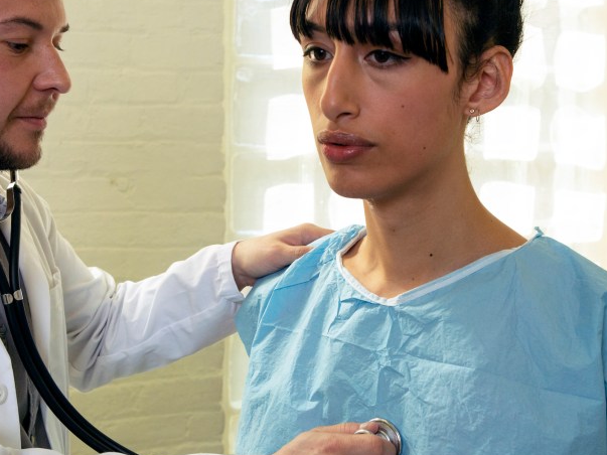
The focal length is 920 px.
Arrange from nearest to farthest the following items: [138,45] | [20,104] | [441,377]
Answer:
1. [441,377]
2. [20,104]
3. [138,45]

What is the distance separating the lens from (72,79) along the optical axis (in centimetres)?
207

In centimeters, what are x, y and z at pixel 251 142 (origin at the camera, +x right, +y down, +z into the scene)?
(-14, -22, 238)

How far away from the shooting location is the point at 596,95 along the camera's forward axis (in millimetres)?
2819

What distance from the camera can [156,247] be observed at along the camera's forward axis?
219 cm

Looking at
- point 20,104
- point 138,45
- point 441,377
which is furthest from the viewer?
point 138,45

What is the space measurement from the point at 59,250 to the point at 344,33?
81 cm

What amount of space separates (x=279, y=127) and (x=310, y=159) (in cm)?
12

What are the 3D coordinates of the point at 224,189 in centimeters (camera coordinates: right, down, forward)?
(-19, -9, 224)

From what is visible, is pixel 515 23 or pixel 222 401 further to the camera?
pixel 222 401

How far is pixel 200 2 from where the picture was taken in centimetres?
217

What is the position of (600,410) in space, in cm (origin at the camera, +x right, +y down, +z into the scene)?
(32, 19, 98)

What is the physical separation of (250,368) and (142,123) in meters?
1.02

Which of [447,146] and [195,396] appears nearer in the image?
[447,146]

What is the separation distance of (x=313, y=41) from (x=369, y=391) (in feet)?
1.40

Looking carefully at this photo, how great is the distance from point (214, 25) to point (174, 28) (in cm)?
10

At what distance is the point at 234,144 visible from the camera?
2.37 m

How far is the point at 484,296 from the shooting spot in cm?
107

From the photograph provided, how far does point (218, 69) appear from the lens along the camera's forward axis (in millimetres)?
2198

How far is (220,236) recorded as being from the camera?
224cm

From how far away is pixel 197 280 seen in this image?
155 centimetres

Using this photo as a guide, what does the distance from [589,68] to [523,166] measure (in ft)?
1.28

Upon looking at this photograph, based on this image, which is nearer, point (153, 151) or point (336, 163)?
point (336, 163)
